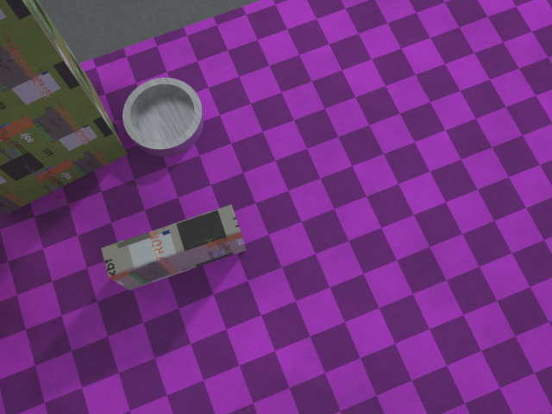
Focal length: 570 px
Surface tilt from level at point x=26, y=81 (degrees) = 90
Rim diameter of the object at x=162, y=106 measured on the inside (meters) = 0.04
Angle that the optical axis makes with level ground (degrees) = 72
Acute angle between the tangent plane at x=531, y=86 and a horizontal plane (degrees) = 0
